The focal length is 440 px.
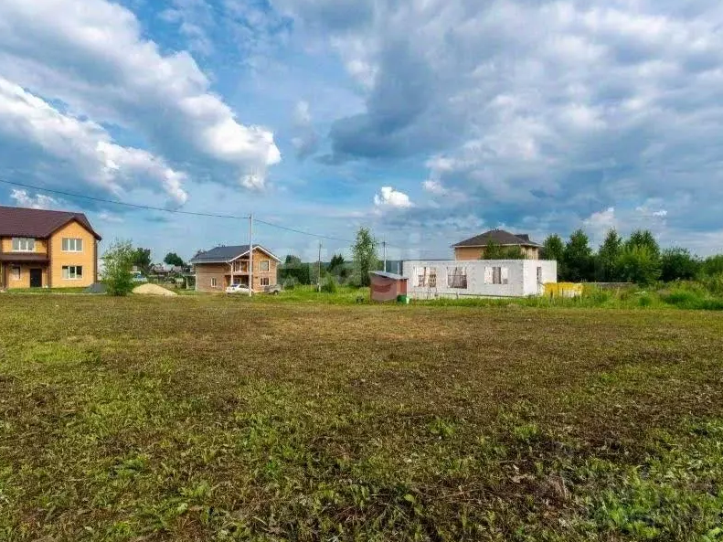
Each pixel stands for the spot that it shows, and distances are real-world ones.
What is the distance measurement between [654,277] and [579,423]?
1429 inches

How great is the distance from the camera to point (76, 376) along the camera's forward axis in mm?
5363

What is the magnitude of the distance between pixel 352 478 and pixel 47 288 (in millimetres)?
38897

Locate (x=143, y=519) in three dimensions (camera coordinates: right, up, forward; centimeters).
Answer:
(-113, -128, 225)

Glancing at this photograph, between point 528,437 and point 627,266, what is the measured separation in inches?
1450

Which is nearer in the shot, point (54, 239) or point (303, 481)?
point (303, 481)

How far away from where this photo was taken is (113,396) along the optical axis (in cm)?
447

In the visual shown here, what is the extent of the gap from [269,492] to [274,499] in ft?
0.31

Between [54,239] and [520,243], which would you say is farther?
[520,243]

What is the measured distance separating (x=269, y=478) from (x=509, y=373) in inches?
146

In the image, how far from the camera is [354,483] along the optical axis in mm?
2613

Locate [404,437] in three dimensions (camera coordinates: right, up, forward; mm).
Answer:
(322, -1264, 3387)

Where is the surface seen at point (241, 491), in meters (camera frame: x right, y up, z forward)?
(-0.69, -1.26, 2.53)

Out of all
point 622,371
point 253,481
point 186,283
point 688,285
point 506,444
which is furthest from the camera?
point 186,283

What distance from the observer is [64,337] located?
8380 millimetres

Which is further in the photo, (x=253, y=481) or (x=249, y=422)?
(x=249, y=422)

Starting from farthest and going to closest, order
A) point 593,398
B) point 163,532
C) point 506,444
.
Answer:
point 593,398 → point 506,444 → point 163,532

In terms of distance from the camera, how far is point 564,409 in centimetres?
396

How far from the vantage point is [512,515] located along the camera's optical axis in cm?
227

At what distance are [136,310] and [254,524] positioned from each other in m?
15.0

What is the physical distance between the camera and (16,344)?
7518 millimetres

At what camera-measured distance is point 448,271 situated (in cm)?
2607

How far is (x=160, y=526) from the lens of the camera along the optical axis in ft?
7.19
